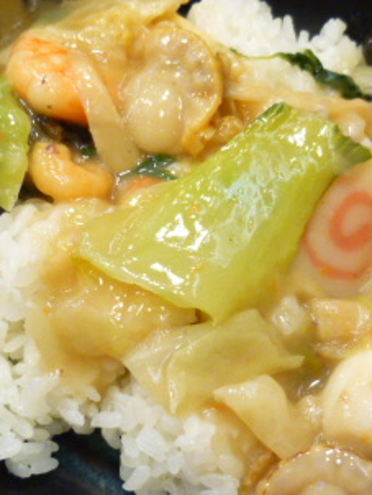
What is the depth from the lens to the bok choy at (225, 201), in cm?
18.1
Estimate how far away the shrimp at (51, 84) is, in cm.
20.6
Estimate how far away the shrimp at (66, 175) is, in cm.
19.9
